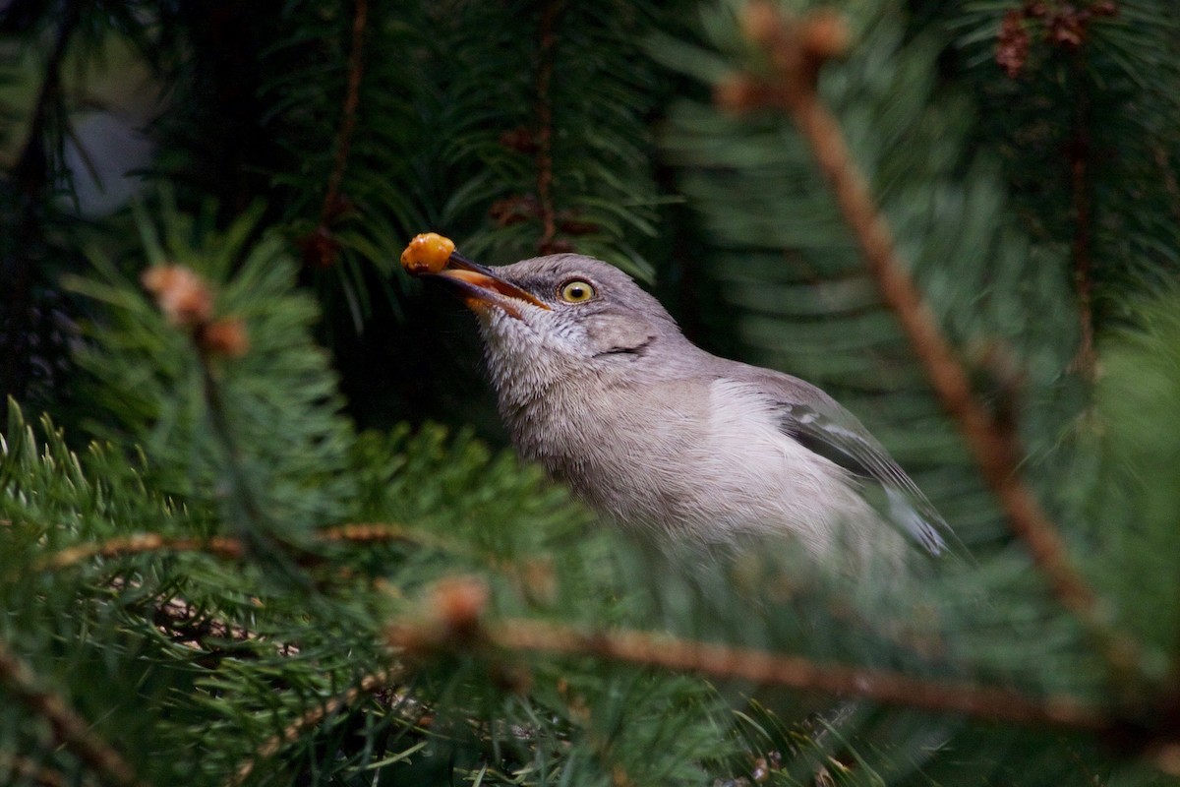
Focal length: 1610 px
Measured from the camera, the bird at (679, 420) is thirty-four centimetres away.
